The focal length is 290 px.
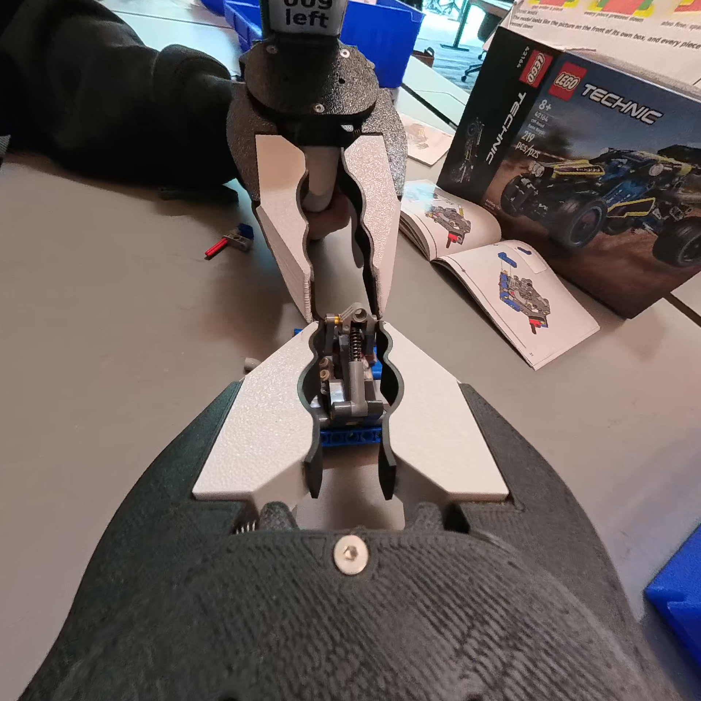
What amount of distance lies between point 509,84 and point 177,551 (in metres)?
0.394

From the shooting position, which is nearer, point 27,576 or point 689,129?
point 27,576

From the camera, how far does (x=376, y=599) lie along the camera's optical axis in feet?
0.146

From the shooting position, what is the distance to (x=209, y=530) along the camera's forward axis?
0.186 feet

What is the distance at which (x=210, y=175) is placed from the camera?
0.876 feet

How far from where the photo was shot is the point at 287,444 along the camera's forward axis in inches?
2.89

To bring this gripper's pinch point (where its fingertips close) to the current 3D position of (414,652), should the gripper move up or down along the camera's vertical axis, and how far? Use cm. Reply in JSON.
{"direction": "down", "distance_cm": 5.6}

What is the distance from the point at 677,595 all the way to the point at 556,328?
181 mm

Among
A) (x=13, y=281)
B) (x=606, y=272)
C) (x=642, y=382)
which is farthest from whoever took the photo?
(x=606, y=272)

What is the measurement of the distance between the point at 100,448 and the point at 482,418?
0.583ft

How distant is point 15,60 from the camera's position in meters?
0.228

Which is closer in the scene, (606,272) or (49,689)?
(49,689)

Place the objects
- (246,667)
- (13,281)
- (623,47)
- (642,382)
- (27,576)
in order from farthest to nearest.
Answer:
(623,47) → (642,382) → (13,281) → (27,576) → (246,667)

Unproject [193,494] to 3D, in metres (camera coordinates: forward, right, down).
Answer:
(0.063, -0.033, 0.031)

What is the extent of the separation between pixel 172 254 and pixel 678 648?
380 mm

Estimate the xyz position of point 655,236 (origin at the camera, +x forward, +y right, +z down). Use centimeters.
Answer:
(24.0, 24.9, -9.3)

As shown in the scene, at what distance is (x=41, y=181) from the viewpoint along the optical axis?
0.250 meters

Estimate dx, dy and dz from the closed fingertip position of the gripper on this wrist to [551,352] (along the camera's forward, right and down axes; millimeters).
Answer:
(88, 164, 16)

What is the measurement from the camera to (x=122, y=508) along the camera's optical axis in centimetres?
6.1

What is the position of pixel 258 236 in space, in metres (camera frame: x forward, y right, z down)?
(0.261, -0.081, -0.101)

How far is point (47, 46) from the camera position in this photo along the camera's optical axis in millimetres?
229

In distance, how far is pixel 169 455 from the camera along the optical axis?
7.0 centimetres

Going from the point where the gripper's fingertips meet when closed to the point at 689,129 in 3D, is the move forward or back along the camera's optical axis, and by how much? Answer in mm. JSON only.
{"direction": "forward", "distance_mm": 52}

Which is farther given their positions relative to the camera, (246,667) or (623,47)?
(623,47)

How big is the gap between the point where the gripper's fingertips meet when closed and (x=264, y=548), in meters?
0.114

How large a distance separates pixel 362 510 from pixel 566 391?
17.9 centimetres

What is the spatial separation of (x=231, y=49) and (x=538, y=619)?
81.0 centimetres
